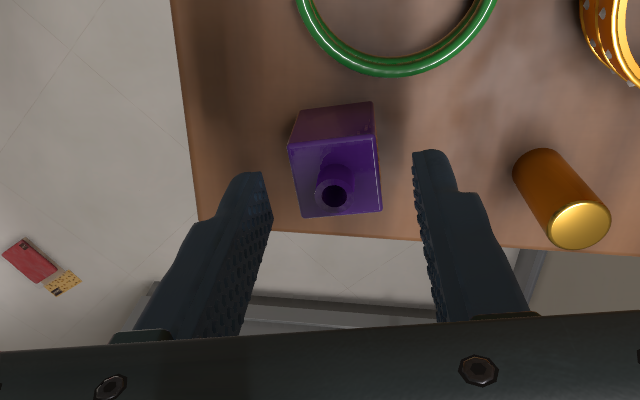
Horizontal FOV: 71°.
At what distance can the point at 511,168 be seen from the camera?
0.611 ft

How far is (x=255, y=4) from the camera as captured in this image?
16.2 centimetres

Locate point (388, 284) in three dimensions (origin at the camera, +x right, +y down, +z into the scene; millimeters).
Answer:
(187, 230, 1228)

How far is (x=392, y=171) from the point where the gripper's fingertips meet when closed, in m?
0.05

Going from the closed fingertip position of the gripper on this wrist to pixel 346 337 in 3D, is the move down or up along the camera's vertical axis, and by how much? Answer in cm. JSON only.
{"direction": "down", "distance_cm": 2.4}

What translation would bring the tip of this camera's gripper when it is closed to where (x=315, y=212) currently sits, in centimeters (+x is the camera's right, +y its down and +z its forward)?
(-0.8, 0.9, 1.0)

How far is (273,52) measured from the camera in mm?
170

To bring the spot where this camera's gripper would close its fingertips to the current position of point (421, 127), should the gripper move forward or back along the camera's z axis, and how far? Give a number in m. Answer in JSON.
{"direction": "forward", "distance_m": 0.028}

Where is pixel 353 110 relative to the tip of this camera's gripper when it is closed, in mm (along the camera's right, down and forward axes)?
(6, -29, 16)

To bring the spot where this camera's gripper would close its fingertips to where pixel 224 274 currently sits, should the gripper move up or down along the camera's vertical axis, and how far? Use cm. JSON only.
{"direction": "down", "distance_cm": 2.2}

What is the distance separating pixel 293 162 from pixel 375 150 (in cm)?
2.8

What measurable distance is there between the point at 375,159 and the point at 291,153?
1.11 inches

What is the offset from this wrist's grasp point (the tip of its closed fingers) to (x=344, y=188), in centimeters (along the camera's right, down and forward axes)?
(0.1, 0.1, -0.9)

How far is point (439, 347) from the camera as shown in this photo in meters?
0.06

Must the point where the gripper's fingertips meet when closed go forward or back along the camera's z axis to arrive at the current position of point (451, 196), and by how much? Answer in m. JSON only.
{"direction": "back", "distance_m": 0.038}

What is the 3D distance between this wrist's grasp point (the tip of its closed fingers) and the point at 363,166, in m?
0.01

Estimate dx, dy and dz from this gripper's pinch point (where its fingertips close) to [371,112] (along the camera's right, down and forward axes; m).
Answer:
(0.012, -0.028, 0.012)

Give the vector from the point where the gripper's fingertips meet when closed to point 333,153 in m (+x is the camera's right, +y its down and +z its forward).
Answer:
(-0.002, -0.011, -0.003)

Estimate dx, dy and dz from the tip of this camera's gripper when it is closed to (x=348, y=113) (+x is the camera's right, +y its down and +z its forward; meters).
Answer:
(0.004, -0.028, 0.014)

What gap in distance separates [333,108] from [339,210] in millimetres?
47
